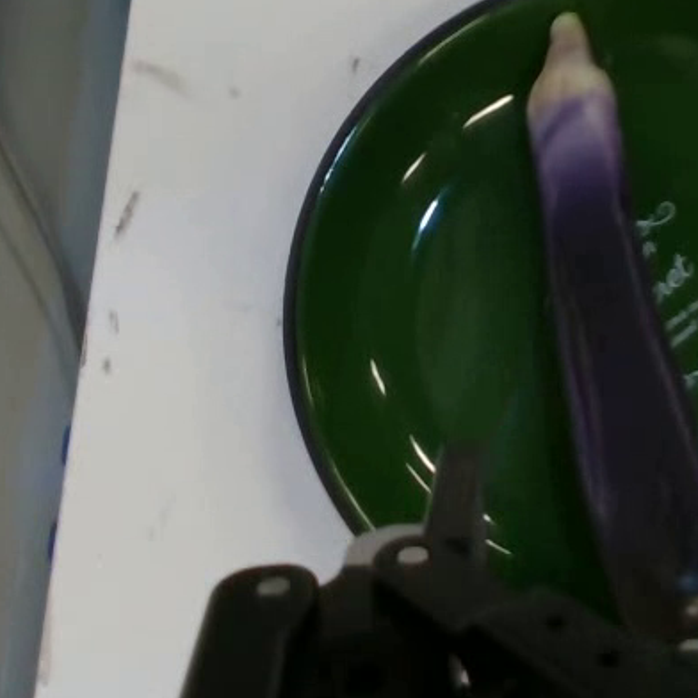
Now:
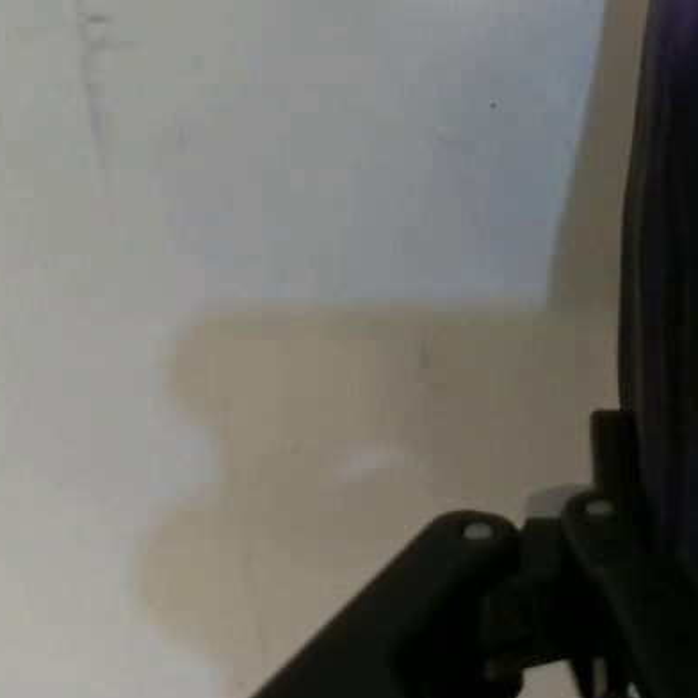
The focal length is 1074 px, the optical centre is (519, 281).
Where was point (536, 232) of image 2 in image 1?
out of view
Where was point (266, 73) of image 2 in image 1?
out of view
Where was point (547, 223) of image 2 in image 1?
out of view
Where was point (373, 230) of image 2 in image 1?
out of view
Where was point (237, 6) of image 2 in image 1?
out of view
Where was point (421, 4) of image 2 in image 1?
out of view
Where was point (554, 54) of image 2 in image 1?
out of view
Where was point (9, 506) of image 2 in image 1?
out of view
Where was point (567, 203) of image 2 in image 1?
out of view
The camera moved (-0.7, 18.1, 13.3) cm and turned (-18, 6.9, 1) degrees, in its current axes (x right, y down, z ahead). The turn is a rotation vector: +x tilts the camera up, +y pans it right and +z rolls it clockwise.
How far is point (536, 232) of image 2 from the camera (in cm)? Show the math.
Match in image 1: out of view, so can't triangulate
Depth: about 23.9 cm
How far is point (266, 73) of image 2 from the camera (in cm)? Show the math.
Match in image 1: out of view, so can't triangulate
Depth: about 23.9 cm
